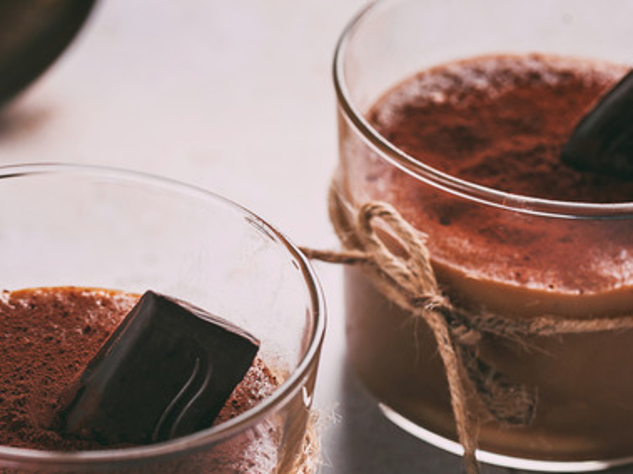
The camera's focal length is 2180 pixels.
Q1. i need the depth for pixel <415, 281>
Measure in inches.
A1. around 16.1 inches

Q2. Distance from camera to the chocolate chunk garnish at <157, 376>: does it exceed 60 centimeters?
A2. no

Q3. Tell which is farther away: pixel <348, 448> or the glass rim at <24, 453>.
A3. pixel <348, 448>

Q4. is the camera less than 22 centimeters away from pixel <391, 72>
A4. no

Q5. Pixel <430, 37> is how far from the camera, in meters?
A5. around 0.477 meters

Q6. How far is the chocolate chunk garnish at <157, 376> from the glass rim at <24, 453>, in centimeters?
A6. around 3.8 centimeters

